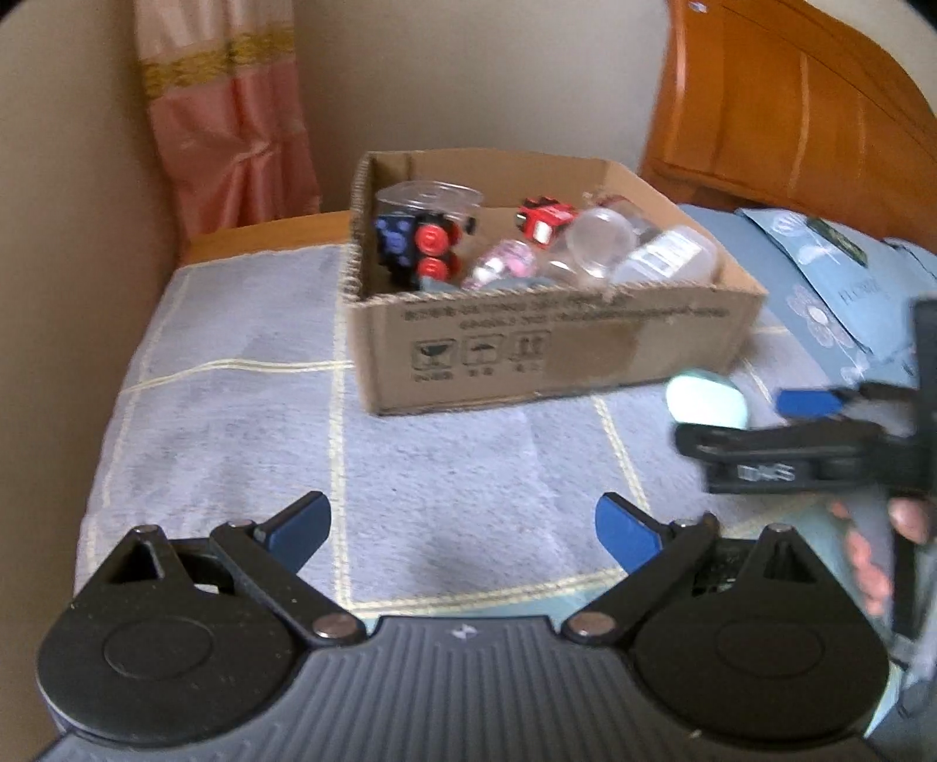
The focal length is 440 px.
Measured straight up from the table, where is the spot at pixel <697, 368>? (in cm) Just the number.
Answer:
1.7
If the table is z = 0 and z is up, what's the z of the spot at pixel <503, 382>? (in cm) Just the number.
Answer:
1.8
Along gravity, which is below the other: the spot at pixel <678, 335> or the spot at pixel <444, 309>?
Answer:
spot at pixel <678, 335>
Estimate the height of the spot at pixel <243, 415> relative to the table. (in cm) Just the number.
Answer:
0.0
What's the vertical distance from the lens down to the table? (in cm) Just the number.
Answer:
18.7
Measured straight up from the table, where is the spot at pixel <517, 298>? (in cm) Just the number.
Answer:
7.4
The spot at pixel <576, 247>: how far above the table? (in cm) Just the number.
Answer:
3.9
